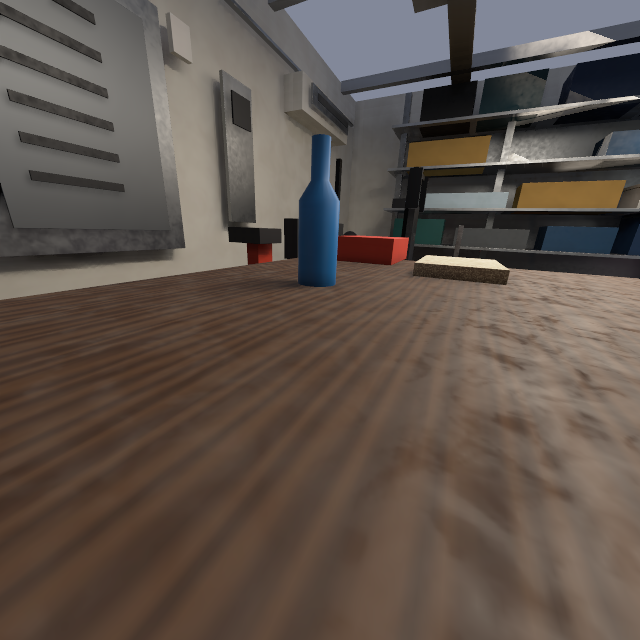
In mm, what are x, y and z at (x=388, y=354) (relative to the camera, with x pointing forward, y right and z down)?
(283, 72, 36)

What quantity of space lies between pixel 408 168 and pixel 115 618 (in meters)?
5.45

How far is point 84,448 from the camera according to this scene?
152 millimetres

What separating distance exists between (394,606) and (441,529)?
37 millimetres

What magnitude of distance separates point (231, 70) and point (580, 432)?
3.79 meters

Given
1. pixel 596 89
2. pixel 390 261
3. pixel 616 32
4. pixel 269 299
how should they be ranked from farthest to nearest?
pixel 596 89, pixel 616 32, pixel 390 261, pixel 269 299

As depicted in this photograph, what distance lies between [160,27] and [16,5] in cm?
106.9

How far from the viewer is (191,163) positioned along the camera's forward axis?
2512mm

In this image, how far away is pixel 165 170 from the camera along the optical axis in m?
2.15

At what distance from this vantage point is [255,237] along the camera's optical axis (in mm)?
1047

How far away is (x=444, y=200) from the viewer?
15.009 feet

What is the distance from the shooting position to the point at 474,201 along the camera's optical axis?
173.07 inches

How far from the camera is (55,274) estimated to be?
1783 millimetres

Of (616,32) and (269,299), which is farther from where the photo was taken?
(616,32)

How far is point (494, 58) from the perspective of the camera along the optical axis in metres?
3.58

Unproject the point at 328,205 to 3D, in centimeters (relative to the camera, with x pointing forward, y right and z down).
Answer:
(55.3, 1.7, -23.5)

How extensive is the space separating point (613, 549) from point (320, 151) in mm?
621

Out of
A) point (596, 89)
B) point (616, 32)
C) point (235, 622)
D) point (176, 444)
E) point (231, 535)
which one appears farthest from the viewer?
point (596, 89)

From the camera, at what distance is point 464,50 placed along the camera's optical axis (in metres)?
3.36

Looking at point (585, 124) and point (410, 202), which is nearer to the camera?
point (410, 202)

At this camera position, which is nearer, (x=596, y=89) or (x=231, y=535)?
(x=231, y=535)

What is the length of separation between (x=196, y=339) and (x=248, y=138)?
3291 millimetres

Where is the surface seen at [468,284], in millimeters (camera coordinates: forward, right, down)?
(705, 388, -93)
